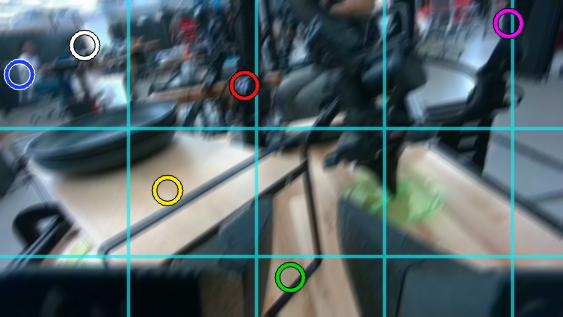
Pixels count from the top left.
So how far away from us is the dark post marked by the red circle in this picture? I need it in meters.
0.61 metres.
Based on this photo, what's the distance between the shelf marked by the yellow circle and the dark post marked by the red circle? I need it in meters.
0.37 metres.
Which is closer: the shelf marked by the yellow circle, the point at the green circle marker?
The shelf marked by the yellow circle.
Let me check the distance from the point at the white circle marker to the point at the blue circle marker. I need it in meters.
1.09 metres.
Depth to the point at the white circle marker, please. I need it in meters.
4.53 metres.
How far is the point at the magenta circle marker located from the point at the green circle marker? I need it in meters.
0.73 metres.
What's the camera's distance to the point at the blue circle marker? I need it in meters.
4.47 metres.
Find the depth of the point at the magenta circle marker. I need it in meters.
0.64 metres.
